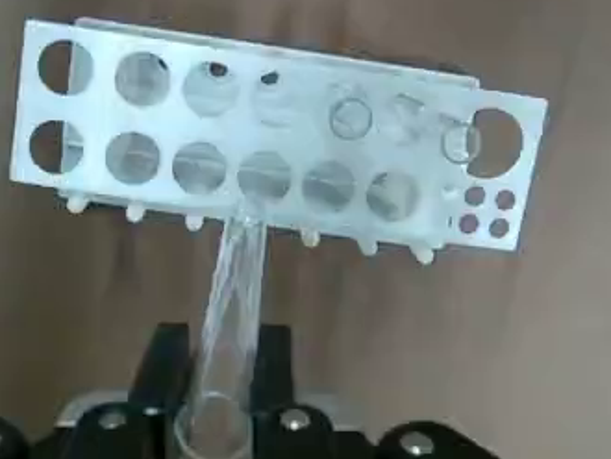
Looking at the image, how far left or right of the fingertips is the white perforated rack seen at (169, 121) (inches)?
Left 1.3 inches.
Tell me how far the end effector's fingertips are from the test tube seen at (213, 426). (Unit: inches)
About 1.1 inches.
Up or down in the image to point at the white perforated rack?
Up.
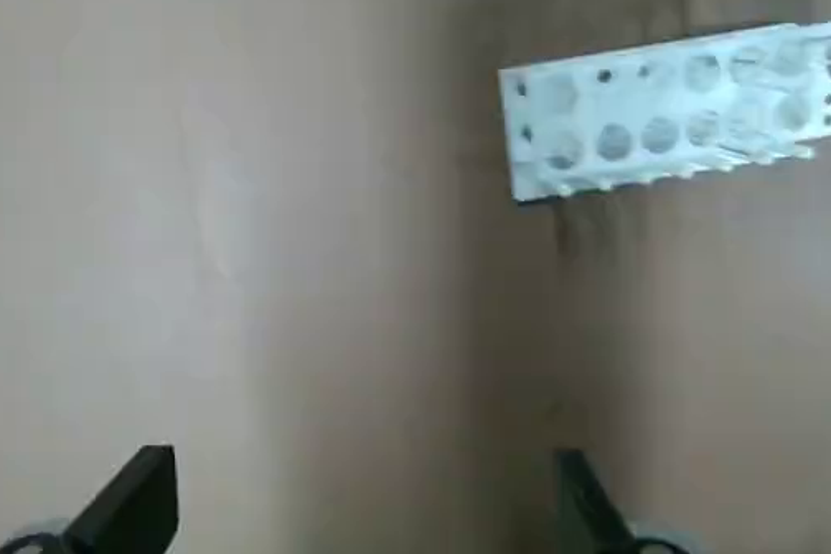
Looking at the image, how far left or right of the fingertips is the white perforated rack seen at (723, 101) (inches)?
Right 7.9 inches.
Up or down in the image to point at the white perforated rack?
Up.
